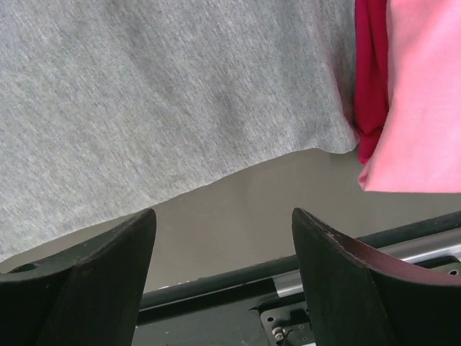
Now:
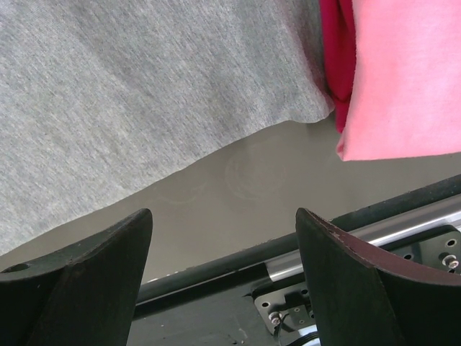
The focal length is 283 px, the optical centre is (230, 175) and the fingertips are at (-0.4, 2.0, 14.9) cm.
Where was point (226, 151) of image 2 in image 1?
[252, 171]
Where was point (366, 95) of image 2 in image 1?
[395, 135]
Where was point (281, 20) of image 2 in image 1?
[321, 59]
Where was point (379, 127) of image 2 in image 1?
[403, 164]
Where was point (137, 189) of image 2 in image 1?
[162, 200]
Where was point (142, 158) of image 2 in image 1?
[171, 171]
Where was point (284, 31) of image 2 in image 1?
[324, 69]
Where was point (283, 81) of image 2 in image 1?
[316, 113]
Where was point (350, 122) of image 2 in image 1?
[376, 157]
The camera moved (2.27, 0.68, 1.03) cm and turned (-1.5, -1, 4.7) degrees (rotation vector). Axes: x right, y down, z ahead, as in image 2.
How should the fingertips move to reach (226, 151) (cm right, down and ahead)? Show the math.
Same point in image 1: (252, 171)
Lens distortion: small
Corrected for the turn = (252, 171) rotated by (1.5, 1, -4.7) degrees = (256, 162)
Shift in x = 256 - 226 = 30 px
Pixels from centre = 256 - 230 = 26 px
Depth = (focal length * move right - pixels from centre * move ahead) / shift = (283 * 2.27 - 26 * 1.03) / 30 = (642.41 - 26.78) / 30 = 615.63 / 30 = 20.5 cm
Right of the camera = (x - centre x) * depth / focal length = (226 - 230) * 20.5 / 283 = -0.3 cm
Down from the camera = (y - centre y) * depth / focal length = (151 - 175) * 20.5 / 283 = -1.7 cm
From the fingertips = (right, down, depth) - fingertips = (-0.3, -1.7, 20.5) - (-0.4, 2.0, 14.9) = (0.1, -3.7, 5.6) cm
Is that point where the fingertips would close? no
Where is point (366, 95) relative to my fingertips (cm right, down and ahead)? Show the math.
Same point in image 1: (395, 135)
Lens distortion: small
Corrected for the turn = (395, 135) rotated by (1.5, 1, -4.7) degrees = (398, 113)
Shift in x = 398 - 366 = 32 px
Pixels from centre = 398 - 230 = 168 px
Depth = (focal length * move right - pixels from centre * move ahead) / shift = (283 * 2.27 - 168 * 1.03) / 32 = (642.41 - 173.04) / 32 = 469.37 / 32 = 14.7 cm
Right of the camera = (x - centre x) * depth / focal length = (366 - 230) * 14.7 / 283 = 7.1 cm
Down from the camera = (y - centre y) * depth / focal length = (95 - 175) * 14.7 / 283 = -4.2 cm
From the fingertips = (right, down, depth) - fingertips = (7.1, -4.2, 14.7) - (-0.4, 2.0, 14.9) = (7.5, -6.2, -0.2) cm
Is that point where the fingertips would close? no
